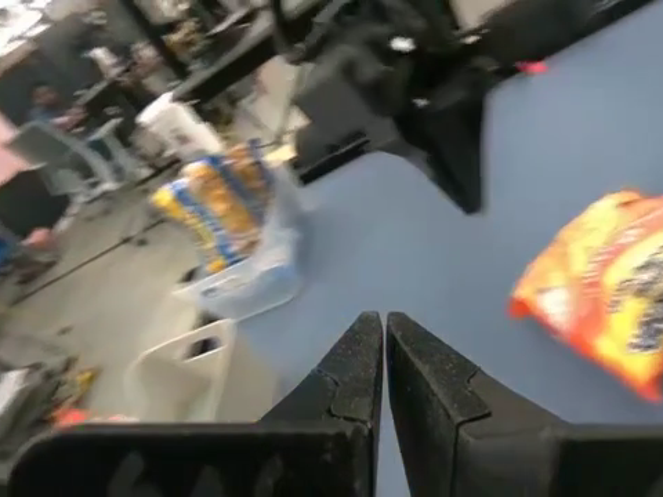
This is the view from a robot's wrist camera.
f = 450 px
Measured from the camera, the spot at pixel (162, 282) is 291.3 cm away.
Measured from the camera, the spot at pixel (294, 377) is 43.0 cm away.
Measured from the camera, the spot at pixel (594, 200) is 36.1 cm away.
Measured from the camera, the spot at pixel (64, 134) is 320.5 cm away.
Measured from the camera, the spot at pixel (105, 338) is 283.4 cm away.
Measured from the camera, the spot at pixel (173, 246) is 322.4 cm away.
